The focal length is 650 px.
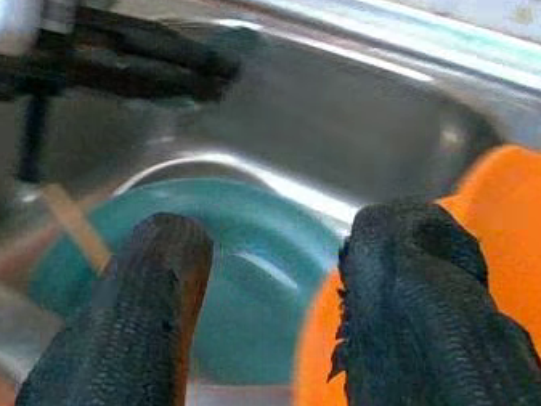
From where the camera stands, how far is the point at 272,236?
0.478 meters

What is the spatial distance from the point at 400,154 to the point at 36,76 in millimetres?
361

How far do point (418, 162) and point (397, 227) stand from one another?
45.0cm

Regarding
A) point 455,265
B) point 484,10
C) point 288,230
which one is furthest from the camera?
point 484,10

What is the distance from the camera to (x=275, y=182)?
0.592 meters

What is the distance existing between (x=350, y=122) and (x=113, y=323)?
508mm

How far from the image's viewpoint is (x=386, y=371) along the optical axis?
7.8 cm

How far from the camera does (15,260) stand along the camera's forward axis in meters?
0.489

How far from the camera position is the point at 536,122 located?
18.92 inches

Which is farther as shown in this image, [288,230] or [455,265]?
[288,230]

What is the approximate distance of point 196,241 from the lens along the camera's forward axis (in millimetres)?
98

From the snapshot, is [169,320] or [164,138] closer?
[169,320]

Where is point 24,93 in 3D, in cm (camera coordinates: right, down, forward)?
(-10.2, -4.5, 25.9)

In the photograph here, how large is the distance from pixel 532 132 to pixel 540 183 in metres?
0.201

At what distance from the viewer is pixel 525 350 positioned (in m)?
0.070

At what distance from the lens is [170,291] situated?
8.0 cm

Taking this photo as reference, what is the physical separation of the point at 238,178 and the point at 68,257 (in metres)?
0.199

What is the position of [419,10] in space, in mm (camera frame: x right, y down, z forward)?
(135, -176, 591)

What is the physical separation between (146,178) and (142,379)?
54.2 centimetres

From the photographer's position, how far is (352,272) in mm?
92

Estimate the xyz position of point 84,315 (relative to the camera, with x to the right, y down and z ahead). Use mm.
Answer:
(-21, 13, 73)

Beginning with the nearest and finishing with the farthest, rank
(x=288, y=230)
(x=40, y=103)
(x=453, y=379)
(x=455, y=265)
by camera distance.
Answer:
1. (x=453, y=379)
2. (x=455, y=265)
3. (x=40, y=103)
4. (x=288, y=230)

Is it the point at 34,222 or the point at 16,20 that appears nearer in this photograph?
the point at 16,20
